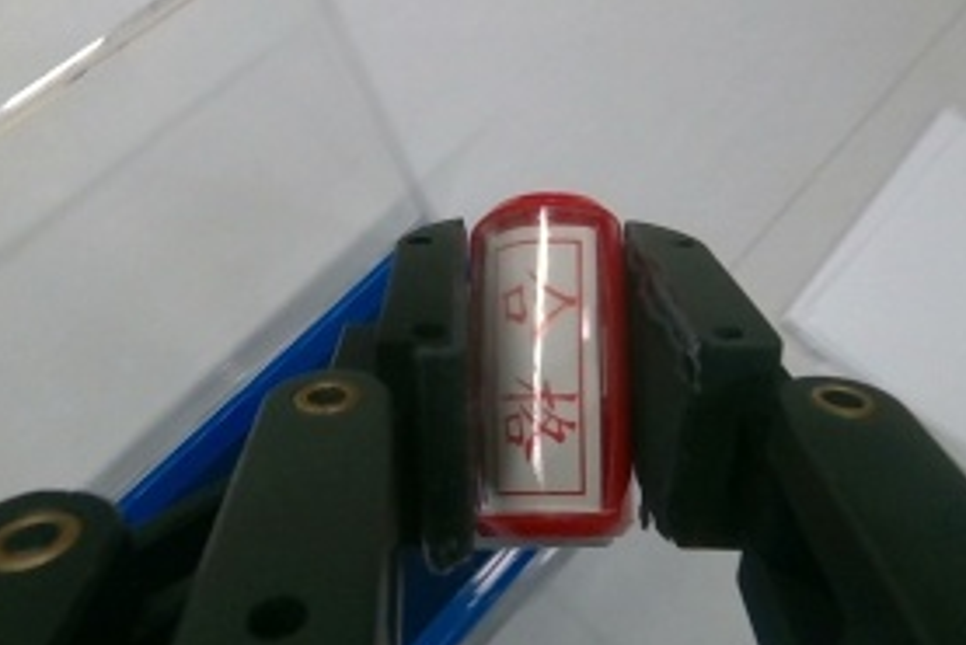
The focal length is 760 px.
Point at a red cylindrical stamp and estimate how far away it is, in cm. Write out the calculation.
Position in the image: (549, 399)
Endpoints: (542, 193), (555, 538)
Span in the image = sqrt((555 - 542)**2 + (538 - 193)**2) = 345 px
Real span ~ 4.8 cm
Depth = focal length * real span / span in the image = 760 * 4.8 / 345 = 10.6 cm
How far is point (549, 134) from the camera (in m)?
0.241
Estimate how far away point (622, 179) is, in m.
0.235
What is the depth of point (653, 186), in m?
0.234
